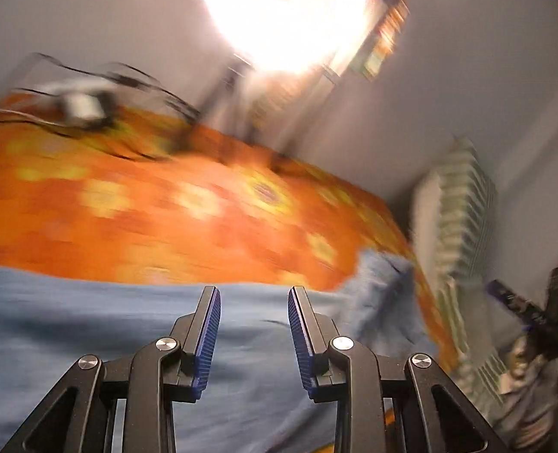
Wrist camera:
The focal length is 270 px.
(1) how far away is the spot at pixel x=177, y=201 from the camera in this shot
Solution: 33.1 cm
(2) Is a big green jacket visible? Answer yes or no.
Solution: no
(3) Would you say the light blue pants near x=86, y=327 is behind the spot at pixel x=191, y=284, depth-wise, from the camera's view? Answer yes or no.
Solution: no
